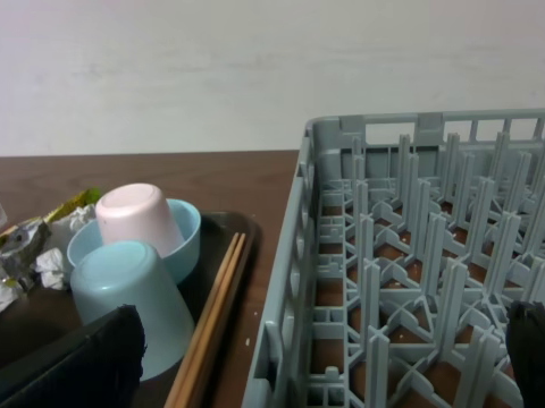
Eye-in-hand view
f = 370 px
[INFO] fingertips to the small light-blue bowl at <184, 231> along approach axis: 25.6 centimetres
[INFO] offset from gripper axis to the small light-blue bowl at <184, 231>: 13.7 centimetres left, 11.2 centimetres down
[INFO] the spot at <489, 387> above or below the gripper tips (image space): below
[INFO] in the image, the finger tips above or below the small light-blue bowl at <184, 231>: below
